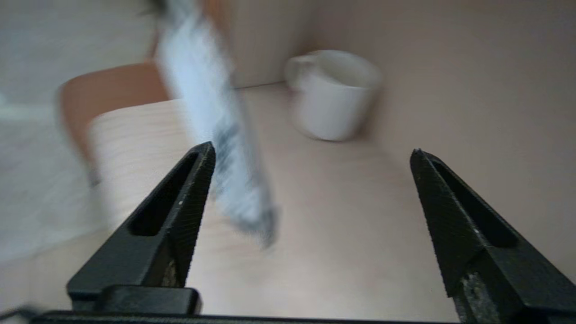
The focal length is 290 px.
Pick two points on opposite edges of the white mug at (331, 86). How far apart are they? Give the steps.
Real span ≈ 12.4 cm
Edge pixels: (326, 140), (336, 50)
Span in the image = sqrt((336 - 326)^2 + (140 - 50)^2) = 91 px
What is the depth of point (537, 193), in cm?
26.2
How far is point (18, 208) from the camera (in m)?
1.028
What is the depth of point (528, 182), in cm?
26.6
